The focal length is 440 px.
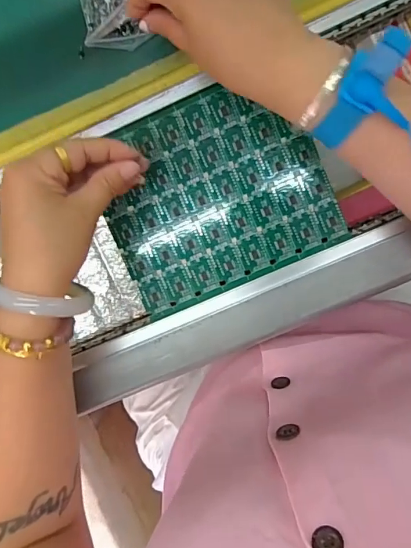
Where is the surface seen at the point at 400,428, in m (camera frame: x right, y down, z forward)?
(0.116, 0.091, 0.260)

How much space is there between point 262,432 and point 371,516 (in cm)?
8.4

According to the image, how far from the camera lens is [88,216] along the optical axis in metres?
0.270

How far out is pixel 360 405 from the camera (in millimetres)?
291

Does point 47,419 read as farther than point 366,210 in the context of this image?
No

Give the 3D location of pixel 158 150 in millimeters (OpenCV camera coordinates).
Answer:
(-37, -98, 341)

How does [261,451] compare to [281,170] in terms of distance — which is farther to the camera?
[281,170]

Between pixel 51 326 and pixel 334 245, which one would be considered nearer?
pixel 51 326

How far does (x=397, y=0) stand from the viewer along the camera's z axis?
31.4 cm

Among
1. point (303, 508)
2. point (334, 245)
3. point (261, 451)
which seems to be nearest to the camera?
point (303, 508)

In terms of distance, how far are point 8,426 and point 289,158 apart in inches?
10.83

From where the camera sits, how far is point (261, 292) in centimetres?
34.1

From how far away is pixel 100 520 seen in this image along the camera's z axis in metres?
0.608

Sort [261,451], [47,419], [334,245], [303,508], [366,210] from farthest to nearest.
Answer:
[366,210], [334,245], [47,419], [261,451], [303,508]

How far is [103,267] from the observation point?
459 mm

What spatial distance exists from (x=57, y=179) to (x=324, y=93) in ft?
0.539

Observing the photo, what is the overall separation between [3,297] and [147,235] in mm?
121

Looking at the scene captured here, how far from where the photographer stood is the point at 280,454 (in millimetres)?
264

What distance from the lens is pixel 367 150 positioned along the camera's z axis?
0.276m

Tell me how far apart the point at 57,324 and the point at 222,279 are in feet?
0.429

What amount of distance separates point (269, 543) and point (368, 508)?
53 mm

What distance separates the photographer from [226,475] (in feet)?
0.882

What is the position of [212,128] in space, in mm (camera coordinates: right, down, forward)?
(6, -114, 335)
